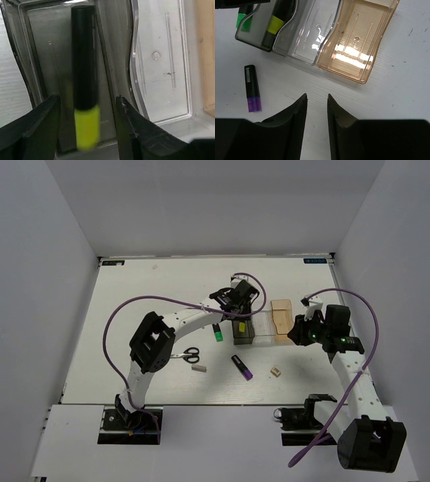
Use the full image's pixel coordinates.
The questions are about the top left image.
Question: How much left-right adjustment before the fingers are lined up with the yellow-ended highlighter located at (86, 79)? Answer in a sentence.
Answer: The lateral shift required before the jaws line up with the yellow-ended highlighter located at (86, 79) is 3 mm to the left.

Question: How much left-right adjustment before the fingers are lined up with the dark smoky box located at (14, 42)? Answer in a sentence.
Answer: The lateral shift required before the jaws line up with the dark smoky box located at (14, 42) is 44 mm to the left.

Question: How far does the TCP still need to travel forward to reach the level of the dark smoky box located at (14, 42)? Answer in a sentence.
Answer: The approach-axis offset between the TCP and the dark smoky box located at (14, 42) is 26 mm.

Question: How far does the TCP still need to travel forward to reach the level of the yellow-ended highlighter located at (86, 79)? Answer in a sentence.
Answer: For the fingertips to be even with the yellow-ended highlighter located at (86, 79), the arm must advance 41 mm.

